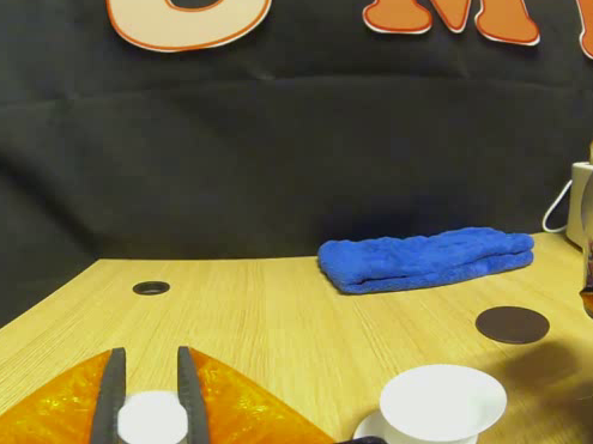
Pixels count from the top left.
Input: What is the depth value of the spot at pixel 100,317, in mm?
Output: I'd estimate 426 mm.
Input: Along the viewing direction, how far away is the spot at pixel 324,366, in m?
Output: Maybe 0.346 m.
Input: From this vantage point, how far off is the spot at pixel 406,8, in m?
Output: Roughly 0.531 m.
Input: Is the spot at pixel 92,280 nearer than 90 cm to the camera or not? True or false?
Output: True.
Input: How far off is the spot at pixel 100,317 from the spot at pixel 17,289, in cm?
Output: It comes to 32.1 cm.
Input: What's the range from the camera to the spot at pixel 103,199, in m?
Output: Its depth is about 0.594 m.
